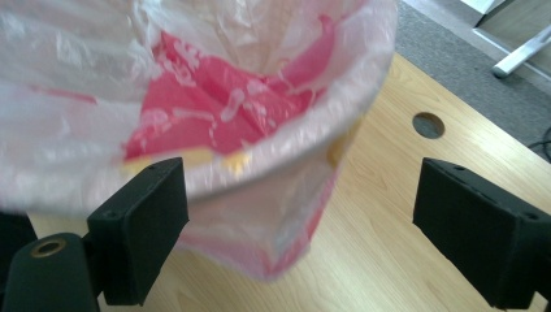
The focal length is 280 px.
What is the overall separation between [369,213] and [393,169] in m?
0.076

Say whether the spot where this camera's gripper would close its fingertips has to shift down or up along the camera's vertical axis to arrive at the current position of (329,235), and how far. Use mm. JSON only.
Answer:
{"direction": "down", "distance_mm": 93}

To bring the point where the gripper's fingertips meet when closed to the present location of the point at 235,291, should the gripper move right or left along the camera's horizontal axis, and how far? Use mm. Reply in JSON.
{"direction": "left", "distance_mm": 53}

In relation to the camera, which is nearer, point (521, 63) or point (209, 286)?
point (209, 286)

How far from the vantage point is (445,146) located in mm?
416

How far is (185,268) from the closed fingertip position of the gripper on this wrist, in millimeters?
275

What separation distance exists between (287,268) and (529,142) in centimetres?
132.7

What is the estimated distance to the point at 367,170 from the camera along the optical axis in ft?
1.292

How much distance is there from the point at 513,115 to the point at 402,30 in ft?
2.104

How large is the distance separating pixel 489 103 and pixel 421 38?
1.478ft

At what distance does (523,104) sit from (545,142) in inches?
7.67

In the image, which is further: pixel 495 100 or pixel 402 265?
pixel 495 100

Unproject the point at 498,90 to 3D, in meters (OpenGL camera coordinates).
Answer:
(1.015, 0.297, -1.272)

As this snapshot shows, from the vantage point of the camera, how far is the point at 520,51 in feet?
4.404

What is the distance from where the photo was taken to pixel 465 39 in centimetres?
141.9

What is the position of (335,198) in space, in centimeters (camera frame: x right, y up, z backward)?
(8.1, -5.6, -37.4)

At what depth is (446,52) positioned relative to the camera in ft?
4.506

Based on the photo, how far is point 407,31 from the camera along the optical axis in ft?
4.698

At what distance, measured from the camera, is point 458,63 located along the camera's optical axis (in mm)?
1343

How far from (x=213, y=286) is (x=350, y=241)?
17.1 centimetres

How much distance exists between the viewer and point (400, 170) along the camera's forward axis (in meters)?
0.395

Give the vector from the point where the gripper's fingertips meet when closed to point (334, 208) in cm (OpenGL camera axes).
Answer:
(6.9, -6.2, -25.5)

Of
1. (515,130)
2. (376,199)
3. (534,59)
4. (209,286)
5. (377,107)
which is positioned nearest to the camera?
(209,286)

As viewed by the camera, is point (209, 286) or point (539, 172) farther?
point (539, 172)

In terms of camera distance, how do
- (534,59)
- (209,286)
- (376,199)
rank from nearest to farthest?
(209,286), (376,199), (534,59)

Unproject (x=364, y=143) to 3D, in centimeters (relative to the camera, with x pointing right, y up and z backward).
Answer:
(13.1, 1.8, -41.4)

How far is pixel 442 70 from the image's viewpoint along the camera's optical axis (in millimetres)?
1316
